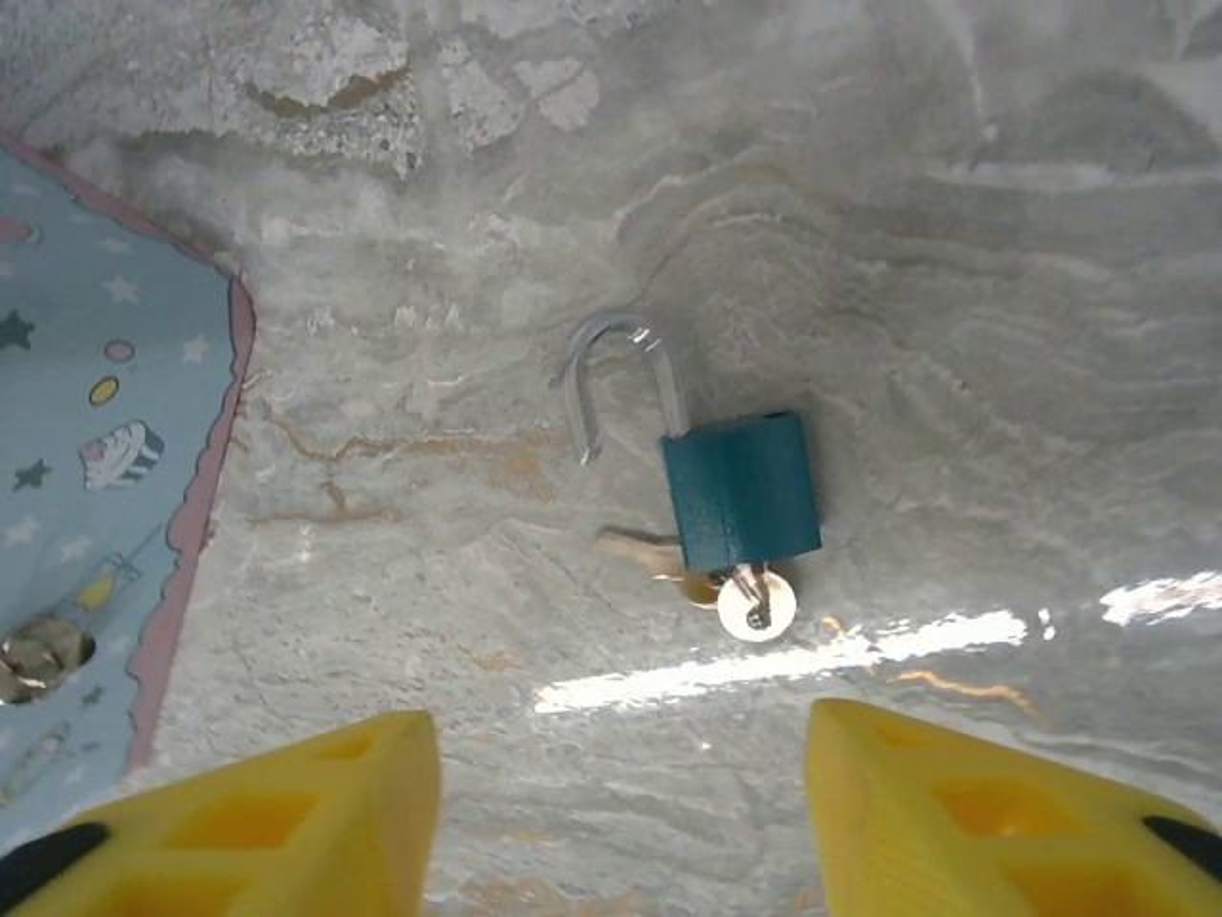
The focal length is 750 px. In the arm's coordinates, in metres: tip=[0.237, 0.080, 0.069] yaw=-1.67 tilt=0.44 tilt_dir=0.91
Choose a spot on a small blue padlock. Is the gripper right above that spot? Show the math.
Small blue padlock: pixel (743, 495)
Going straight down, the gripper lands at: (726, 582)
Error right in the picture ≈ 0.004 m
Error up in the picture ≈ 0.020 m
Picture right, in the arm's axes = (cos(yaw), sin(yaw)) = (cos(-1.67), sin(-1.67)) = (-0.099, -0.995)
Picture up, in the arm's axes = (-sin(yaw), cos(yaw)) = (0.995, -0.099)
Move = error right × picture right + error up × picture up = 0.004 × (-0.099, -0.995) + 0.020 × (0.995, -0.099) = (0.020, -0.006) m
New position = tip + move = (0.237, 0.080) + (0.020, -0.006) = (0.257, 0.074) m
Distance to move = √(0.020² + (-0.006)²) = 0.021 m
Lined up (within 0.02 m)? 0.021 ≥ 0.02, so no
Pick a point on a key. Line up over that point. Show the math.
Key: pixel (758, 602)
Going straight down, the gripper lands at: (726, 582)
Error right in the picture ≈ 0.006 m
Error up in the picture ≈ -0.003 m
Picture right, in the arm's axes = (cos(yaw), sin(yaw)) = (cos(-1.67), sin(-1.67)) = (-0.099, -0.995)
Picture up, in the arm's axes = (-sin(yaw), cos(yaw)) = (0.995, -0.099)
Move = error right × picture right + error up × picture up = 0.006 × (-0.099, -0.995) + (-0.003) × (0.995, -0.099) = (-0.004, -0.006) m
New position = tip + move = (0.237, 0.080) + (-0.004, -0.006) = (0.233, 0.074) m
Distance to move = √((-0.004)² + (-0.006)²) = 0.007 m
Lined up already (within 0.02 m)? 0.007 < 0.02, so yes
